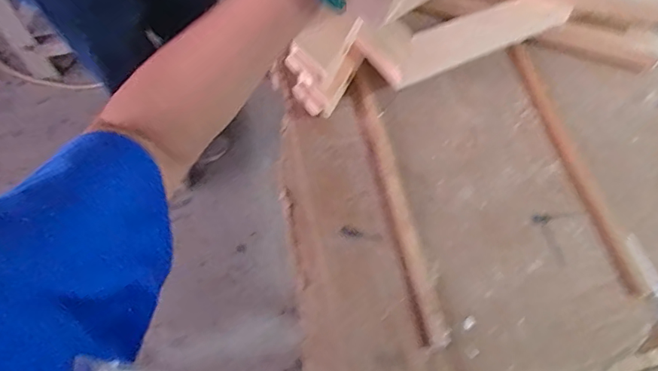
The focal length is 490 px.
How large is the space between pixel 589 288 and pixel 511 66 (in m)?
0.33

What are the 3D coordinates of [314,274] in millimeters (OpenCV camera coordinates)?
(-17, 104, 572)

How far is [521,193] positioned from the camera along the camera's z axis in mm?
634

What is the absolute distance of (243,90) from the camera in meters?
0.34

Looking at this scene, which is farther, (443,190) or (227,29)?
(443,190)

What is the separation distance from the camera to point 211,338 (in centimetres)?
123.5

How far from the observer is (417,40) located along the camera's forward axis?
65.4 centimetres

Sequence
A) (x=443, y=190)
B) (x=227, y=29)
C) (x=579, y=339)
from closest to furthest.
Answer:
(x=227, y=29), (x=579, y=339), (x=443, y=190)

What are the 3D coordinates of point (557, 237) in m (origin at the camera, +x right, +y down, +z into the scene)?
(0.283, 0.064, 0.607)

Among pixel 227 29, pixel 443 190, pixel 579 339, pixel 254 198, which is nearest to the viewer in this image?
pixel 227 29

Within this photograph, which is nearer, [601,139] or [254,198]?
[601,139]

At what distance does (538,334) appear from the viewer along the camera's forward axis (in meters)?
0.55

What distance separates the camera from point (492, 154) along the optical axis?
0.66 metres

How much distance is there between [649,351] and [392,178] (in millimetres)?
449

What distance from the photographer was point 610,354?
54.5cm

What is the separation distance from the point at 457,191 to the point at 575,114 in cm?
23.2

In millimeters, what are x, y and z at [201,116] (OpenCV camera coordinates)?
(-88, -48, 339)

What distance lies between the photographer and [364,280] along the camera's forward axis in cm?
57.2

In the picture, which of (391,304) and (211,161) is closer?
(391,304)

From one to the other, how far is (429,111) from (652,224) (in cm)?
31.3

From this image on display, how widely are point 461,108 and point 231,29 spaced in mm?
450

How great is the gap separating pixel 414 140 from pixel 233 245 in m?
0.83

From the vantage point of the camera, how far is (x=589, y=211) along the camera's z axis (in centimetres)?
62.3
